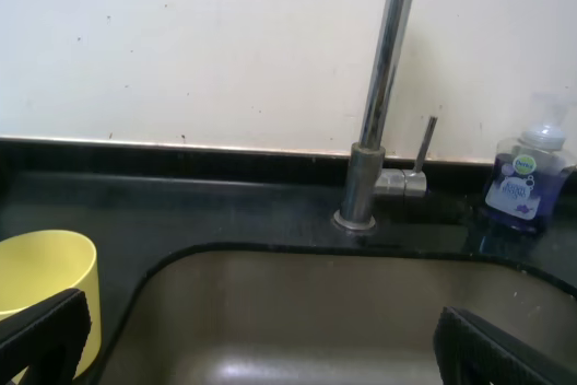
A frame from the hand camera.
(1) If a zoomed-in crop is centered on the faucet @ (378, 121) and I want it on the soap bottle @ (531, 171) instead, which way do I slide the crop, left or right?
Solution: Right
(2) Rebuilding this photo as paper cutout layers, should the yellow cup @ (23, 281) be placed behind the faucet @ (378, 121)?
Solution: No
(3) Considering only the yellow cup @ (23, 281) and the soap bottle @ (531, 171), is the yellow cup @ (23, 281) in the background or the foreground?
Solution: The foreground
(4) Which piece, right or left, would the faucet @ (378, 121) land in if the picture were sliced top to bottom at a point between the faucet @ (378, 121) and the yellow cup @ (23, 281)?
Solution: Right
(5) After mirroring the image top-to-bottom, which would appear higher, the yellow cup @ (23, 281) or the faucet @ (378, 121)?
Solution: The yellow cup
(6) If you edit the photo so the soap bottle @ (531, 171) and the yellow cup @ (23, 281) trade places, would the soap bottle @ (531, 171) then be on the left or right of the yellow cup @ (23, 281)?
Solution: Left
